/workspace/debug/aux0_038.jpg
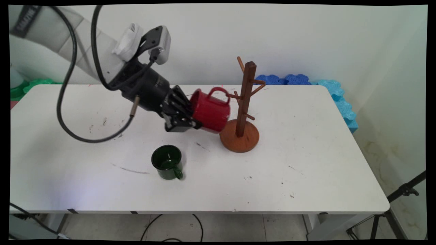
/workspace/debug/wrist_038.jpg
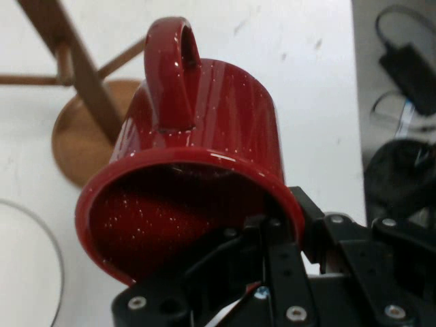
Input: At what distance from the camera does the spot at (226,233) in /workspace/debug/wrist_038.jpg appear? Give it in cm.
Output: 14.6 centimeters
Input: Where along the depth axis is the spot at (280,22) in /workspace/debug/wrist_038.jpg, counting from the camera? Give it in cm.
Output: 53.9 centimeters
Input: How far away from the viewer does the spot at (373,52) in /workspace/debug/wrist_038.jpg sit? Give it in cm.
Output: 135.2 centimeters
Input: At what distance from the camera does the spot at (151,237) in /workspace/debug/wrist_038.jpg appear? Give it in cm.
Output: 20.6 centimeters
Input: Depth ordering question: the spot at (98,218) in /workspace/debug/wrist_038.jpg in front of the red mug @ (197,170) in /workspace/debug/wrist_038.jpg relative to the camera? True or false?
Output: True
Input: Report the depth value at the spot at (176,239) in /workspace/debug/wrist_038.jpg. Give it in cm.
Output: 21.2 centimeters
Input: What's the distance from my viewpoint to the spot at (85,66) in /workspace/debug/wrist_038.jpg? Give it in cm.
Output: 31.0 centimeters
